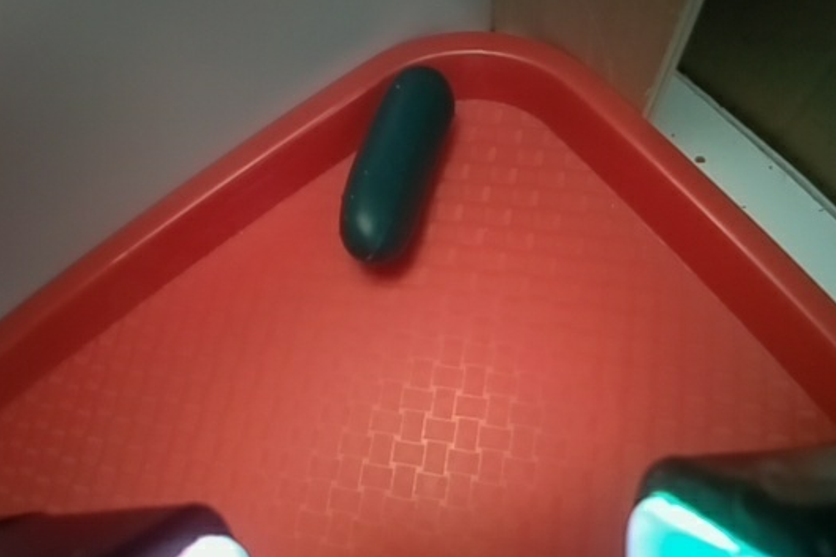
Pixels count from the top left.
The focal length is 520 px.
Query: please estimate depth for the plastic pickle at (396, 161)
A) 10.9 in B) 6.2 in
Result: B
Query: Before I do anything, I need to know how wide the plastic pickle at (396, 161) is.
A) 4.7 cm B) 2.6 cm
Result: B
